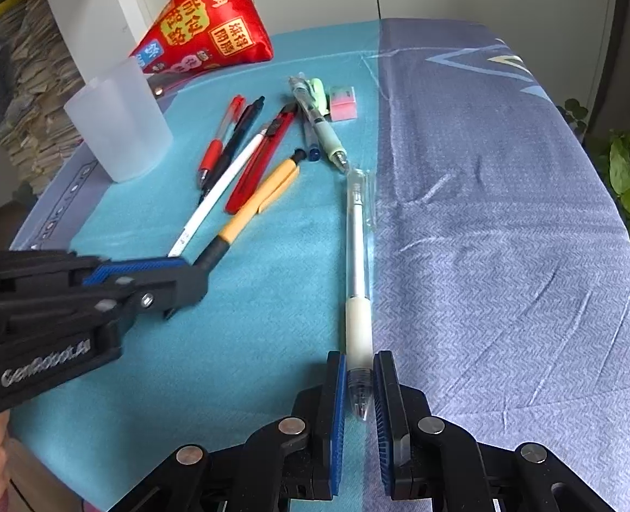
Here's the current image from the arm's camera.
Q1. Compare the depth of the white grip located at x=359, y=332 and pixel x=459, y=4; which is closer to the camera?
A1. the white grip located at x=359, y=332

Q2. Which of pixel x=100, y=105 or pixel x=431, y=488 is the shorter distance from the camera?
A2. pixel x=431, y=488

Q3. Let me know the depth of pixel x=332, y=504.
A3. 10 centimeters

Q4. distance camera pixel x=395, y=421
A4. 8 centimeters

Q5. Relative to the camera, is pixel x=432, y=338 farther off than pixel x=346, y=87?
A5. no

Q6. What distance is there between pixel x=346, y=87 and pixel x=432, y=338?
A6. 22 centimeters

